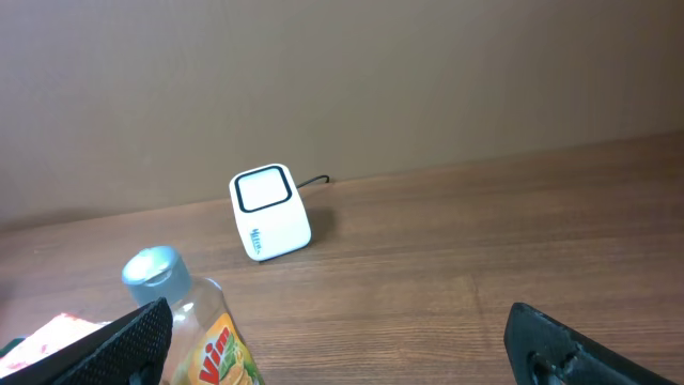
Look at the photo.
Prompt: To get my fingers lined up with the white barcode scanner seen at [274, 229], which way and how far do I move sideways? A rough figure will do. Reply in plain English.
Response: I need to move sideways to line up with the white barcode scanner seen at [274, 229], and the move is 9 cm left.

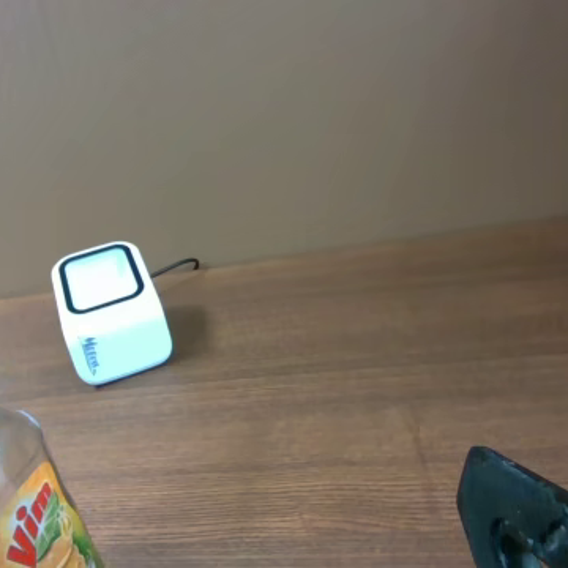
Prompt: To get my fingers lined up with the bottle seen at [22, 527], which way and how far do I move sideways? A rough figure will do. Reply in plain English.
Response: I need to move sideways to line up with the bottle seen at [22, 527], and the move is 8 cm left.

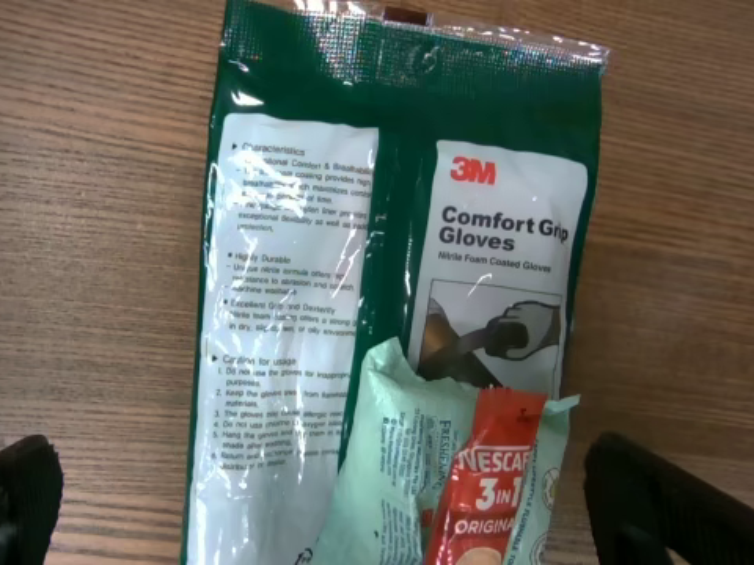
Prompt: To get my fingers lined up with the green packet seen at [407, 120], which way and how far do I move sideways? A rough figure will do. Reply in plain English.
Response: I need to move sideways to line up with the green packet seen at [407, 120], and the move is 3 cm right.

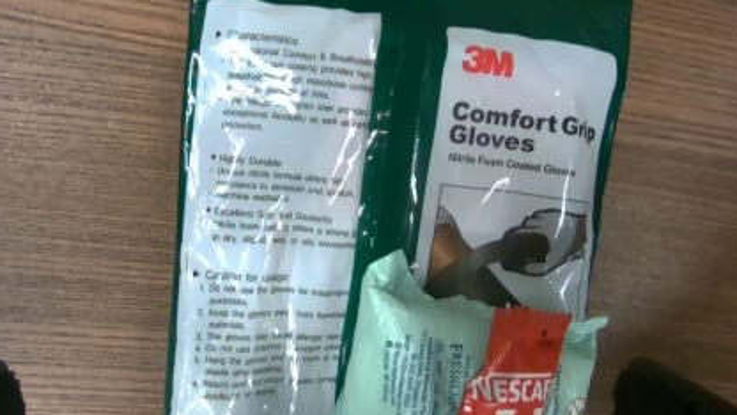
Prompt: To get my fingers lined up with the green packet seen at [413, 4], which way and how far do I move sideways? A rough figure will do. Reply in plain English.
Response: I need to move sideways to line up with the green packet seen at [413, 4], and the move is 3 cm right.

